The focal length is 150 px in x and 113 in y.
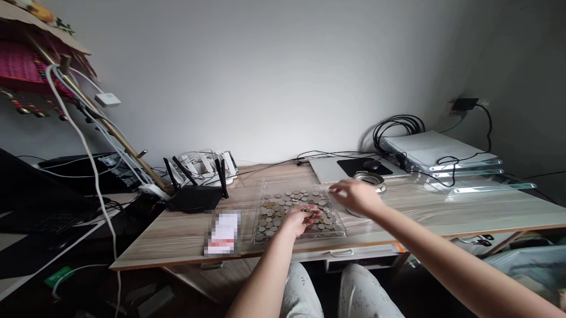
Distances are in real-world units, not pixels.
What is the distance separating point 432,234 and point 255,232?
38.7 centimetres

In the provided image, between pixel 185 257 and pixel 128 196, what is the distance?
720 mm

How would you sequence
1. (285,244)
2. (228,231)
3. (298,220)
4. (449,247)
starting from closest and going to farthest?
(449,247), (285,244), (298,220), (228,231)

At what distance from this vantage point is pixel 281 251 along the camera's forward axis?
1.058ft

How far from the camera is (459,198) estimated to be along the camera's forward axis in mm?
545

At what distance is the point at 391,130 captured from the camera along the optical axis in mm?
864

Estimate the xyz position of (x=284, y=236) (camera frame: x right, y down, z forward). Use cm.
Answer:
(0.3, 23.0, 34.2)

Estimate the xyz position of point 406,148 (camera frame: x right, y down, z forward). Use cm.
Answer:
(59.1, -6.7, 74.1)

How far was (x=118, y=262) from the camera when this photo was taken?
1.342ft

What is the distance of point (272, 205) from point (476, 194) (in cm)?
75.8

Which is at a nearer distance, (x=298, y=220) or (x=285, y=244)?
(x=285, y=244)

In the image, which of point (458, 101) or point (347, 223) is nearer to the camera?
point (347, 223)

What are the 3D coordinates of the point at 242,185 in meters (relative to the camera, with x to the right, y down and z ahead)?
(-0.208, 0.181, 0.794)

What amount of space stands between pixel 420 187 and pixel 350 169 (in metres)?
0.273

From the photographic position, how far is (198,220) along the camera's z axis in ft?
1.708

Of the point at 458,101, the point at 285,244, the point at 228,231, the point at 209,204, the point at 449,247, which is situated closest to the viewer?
the point at 449,247

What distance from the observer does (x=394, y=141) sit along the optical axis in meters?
0.811

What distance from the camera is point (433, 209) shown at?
1.586ft

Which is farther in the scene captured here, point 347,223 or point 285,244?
point 347,223

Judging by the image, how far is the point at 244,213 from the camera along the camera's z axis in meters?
0.521

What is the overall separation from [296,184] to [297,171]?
0.136m

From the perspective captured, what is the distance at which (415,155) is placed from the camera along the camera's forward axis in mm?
682

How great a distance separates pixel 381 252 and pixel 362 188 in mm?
561
